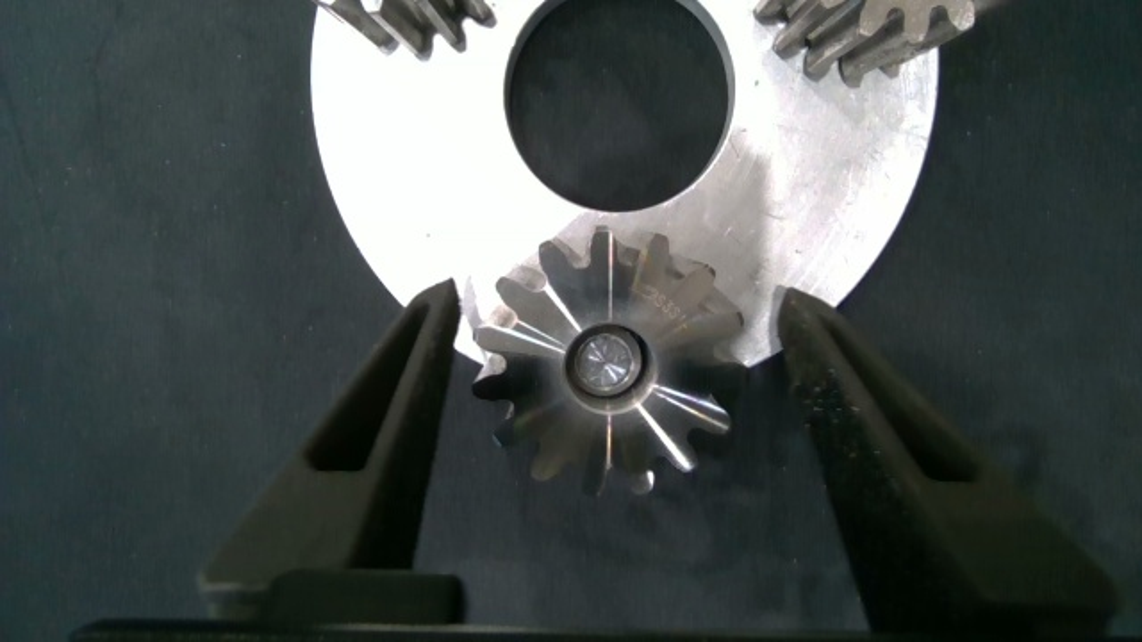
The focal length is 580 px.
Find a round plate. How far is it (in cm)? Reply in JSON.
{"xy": [787, 213], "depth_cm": 13.2}
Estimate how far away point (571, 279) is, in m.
0.11
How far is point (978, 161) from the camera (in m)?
0.14
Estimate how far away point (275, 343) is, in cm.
14.7
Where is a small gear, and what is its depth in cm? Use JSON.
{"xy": [609, 332], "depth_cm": 11.1}
